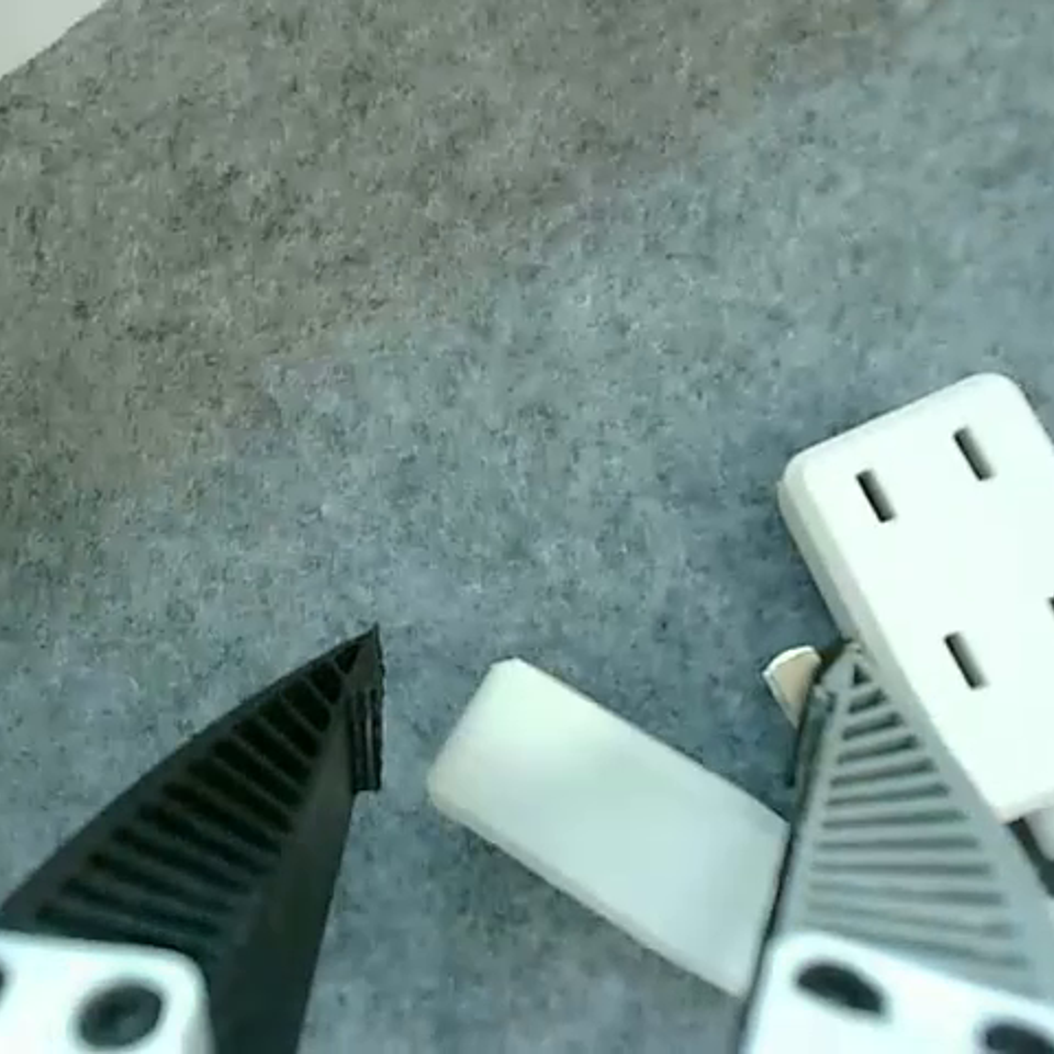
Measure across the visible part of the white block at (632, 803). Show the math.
Actual size ≈ 2.0 cm
Endpoints: (575, 899), (667, 746)
Size in the image = √((667 − 575)² + (899 − 746)²) = 179 px
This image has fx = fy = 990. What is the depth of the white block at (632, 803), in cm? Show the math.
Distance from the camera = focal length × actual size / size in the image = 990 × 2.0 / 179 = 11.1 cm
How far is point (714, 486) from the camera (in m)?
0.144
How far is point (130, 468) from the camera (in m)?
0.173
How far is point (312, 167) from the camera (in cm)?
17.5
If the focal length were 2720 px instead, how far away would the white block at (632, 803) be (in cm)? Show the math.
Distance from the camera = focal length × actual size / size in the image = 2720 × 2.0 / 179 = 30.4 cm
